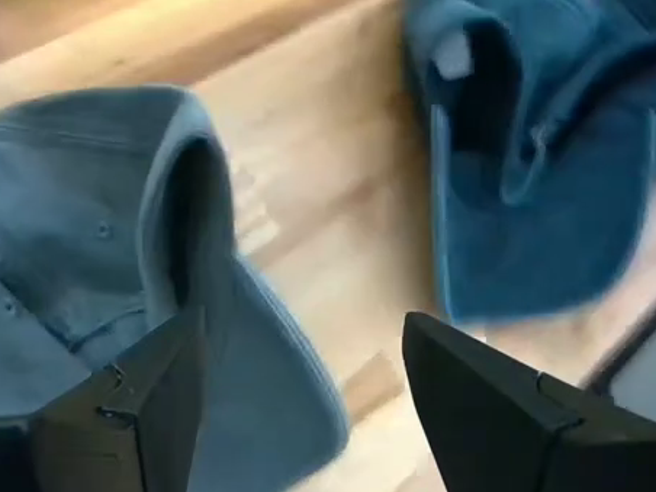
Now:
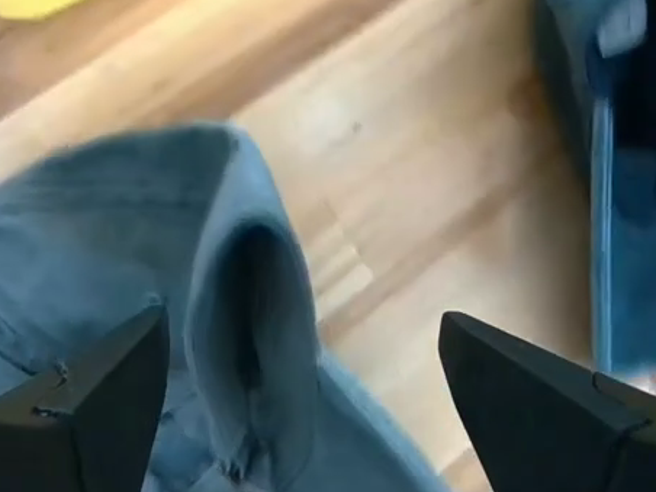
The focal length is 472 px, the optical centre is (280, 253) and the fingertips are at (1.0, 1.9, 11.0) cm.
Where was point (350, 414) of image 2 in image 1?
[260, 307]
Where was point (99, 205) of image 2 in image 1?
[67, 146]
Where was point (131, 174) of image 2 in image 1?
[95, 124]
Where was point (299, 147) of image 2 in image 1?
[225, 123]
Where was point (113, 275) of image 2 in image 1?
[75, 201]
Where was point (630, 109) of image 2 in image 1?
[464, 121]
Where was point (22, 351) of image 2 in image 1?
out of view
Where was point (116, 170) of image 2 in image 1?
[83, 119]
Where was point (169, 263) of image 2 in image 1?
[119, 199]
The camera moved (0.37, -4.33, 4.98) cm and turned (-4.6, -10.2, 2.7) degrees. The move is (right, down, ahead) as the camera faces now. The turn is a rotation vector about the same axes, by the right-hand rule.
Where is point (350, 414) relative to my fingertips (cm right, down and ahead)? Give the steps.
Same point in image 1: (260, 307)
Lens distortion: small
Corrected for the turn = (260, 307) rotated by (4.6, 10.2, -2.7) degrees = (346, 268)
Parallax in y = 268 − 414 = -146 px
Pixels from centre = 268 − 253 = 15 px
Depth = (focal length × move down − pixels from centre × move ahead) / parallax = (472 × (-4.33) − 15 × 4.98) / (-146) = (-2043.76 − 74.7) / (-146) = -2118.46 / (-146) = 14.5 cm
Right of the camera = (x − centre x) × depth / focal length = (350 − 280) × 14.5 / 472 = 2.2 cm
Down from the camera = (y − centre y) × depth / focal length = (414 − 253) × 14.5 / 472 = 4.9 cm
Offset = (right, down, depth) − fingertips = (2.2, 4.9, 14.5) − (1.0, 1.9, 11.0) = (1.2, 3.0, 3.5) cm
Between the fingers? no
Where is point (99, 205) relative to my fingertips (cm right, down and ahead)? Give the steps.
Same point in image 1: (67, 146)
Lens distortion: small
Corrected for the turn = (67, 146) rotated by (4.6, 10.2, -2.7) degrees = (153, 121)
Parallax in y = 121 − 205 = -84 px
Pixels from centre = 121 − 253 = -132 px
Depth = (focal length × move down − pixels from centre × move ahead) / parallax = (472 × (-4.33) − (-132) × 4.98) / (-84) = (-2043.76 − (-657.36)) / (-84) = -1386.4 / (-84) = 16.5 cm
Right of the camera = (x − centre x) × depth / focal length = (99 − 280) × 16.5 / 472 = -6.3 cm
Down from the camera = (y − centre y) × depth / focal length = (205 − 253) × 16.5 / 472 = -1.7 cm
Offset = (right, down, depth) − fingertips = (-6.3, -1.7, 16.5) − (1.0, 1.9, 11.0) = (-7.3, -3.6, 5.5) cm
Between the fingers? no
